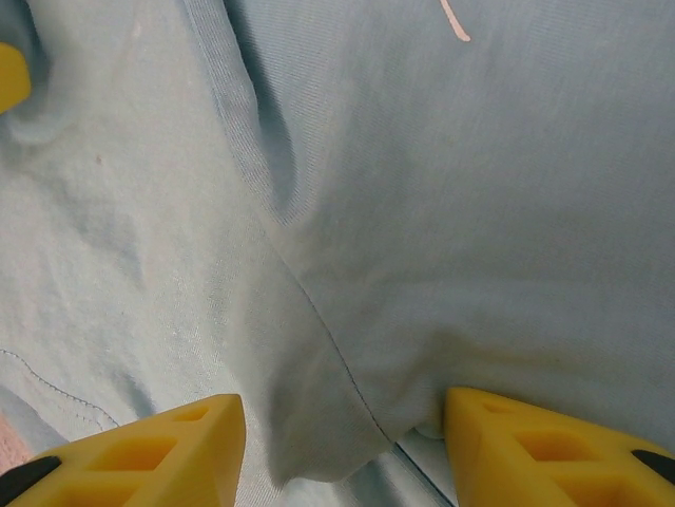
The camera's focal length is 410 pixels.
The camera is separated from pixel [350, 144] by 3.6in.
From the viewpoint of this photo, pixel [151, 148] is 5.0in away.
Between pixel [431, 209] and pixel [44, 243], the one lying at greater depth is pixel [44, 243].
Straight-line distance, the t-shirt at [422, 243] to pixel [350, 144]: 1.1in.
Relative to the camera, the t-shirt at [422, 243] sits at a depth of 3.6in.
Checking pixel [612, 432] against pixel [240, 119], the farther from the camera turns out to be pixel [240, 119].
